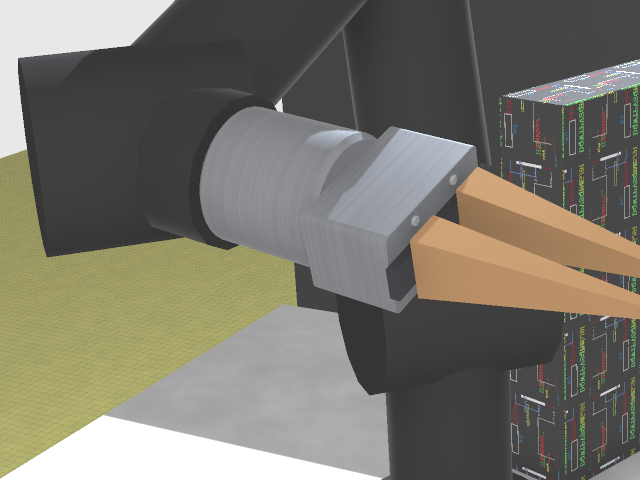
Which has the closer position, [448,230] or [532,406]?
[448,230]

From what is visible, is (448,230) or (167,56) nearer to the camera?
(448,230)

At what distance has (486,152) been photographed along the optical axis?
0.829m

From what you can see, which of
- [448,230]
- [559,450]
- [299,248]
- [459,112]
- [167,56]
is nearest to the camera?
[448,230]

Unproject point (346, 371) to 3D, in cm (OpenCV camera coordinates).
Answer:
(2.4, 12.0, 120.9)

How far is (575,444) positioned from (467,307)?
0.228 m

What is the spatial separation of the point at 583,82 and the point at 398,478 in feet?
1.032

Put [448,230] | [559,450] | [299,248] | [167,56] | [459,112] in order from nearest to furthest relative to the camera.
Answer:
[448,230] → [299,248] → [167,56] → [459,112] → [559,450]

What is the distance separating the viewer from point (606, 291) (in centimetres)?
55.7

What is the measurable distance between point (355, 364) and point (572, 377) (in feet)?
0.602

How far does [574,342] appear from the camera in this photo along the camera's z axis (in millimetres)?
943

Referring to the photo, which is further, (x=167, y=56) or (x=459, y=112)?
(x=459, y=112)

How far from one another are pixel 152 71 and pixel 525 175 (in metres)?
0.339

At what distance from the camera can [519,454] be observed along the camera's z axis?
3.286ft

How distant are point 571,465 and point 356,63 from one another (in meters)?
0.351

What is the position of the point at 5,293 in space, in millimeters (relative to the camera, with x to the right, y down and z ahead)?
(-1030, 175, 4342)

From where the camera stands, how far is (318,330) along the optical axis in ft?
4.294

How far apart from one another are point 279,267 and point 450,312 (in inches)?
142.87

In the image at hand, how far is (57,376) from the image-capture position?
143.87 inches

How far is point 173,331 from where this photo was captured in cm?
392.1

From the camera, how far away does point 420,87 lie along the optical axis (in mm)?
802

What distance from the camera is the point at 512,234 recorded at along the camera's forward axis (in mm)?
607

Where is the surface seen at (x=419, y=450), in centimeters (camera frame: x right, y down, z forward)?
(6.3, 13.4, 84.1)
